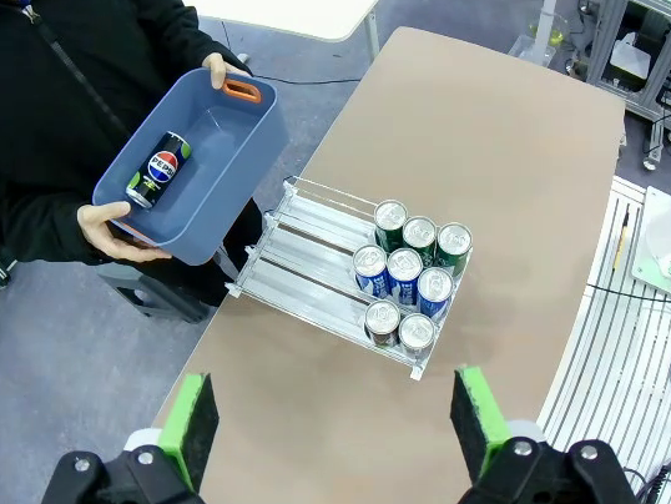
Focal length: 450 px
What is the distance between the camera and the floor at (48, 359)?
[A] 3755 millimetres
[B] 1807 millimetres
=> [B]
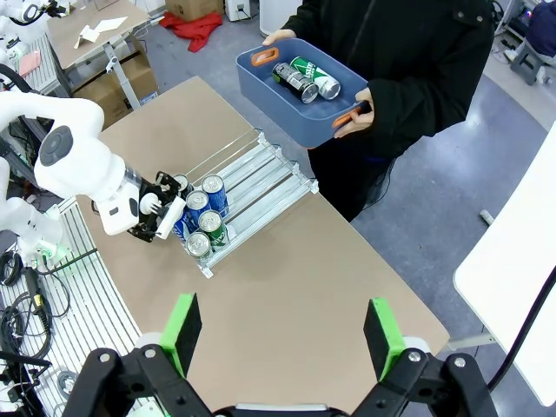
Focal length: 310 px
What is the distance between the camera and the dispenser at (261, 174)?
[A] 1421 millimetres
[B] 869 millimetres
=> [B]
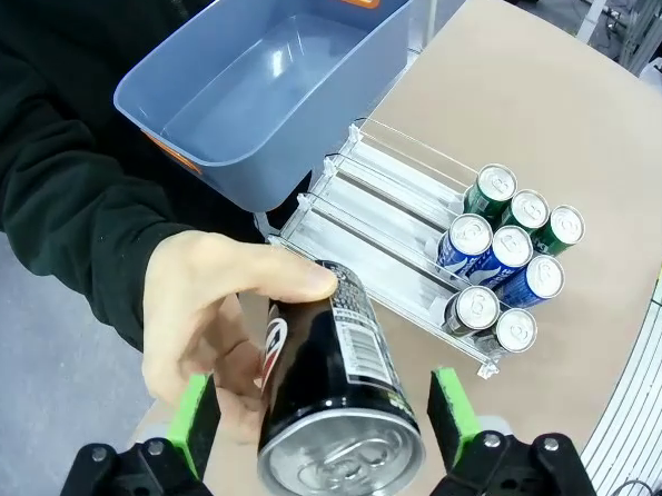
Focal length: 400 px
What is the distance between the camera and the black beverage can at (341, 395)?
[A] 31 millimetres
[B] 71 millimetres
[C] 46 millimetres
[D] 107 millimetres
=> [D]
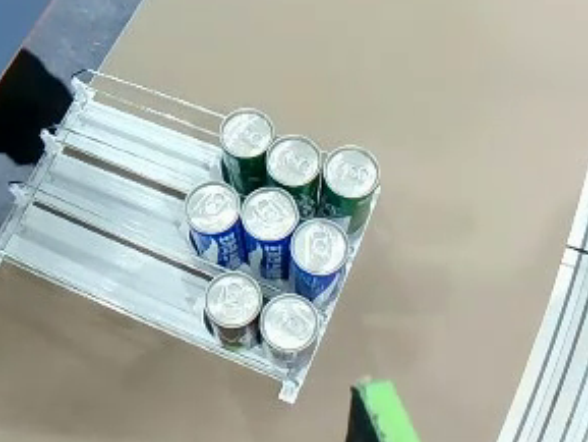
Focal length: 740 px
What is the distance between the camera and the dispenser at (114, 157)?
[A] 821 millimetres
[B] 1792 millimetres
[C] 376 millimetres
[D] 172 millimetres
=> [A]
